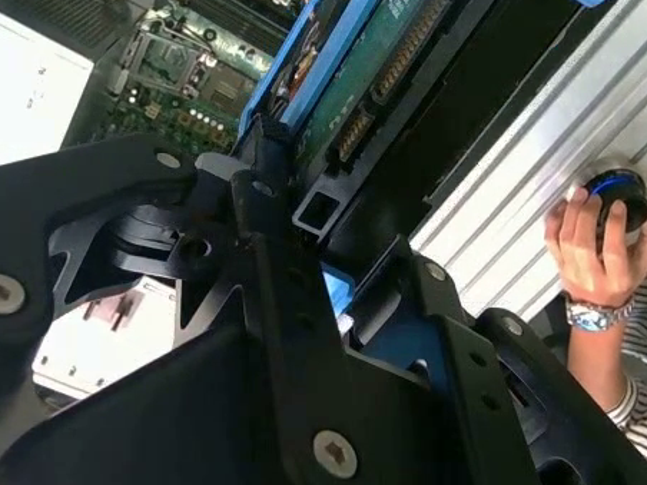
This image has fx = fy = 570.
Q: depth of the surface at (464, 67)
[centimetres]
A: 11.5 cm.
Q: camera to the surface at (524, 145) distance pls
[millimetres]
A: 583 mm.
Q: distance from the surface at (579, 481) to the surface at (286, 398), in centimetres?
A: 5.8 cm.
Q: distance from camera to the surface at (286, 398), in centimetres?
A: 6.9 cm.
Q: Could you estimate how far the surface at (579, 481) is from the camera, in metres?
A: 0.098 m.
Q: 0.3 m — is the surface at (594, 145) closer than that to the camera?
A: No.
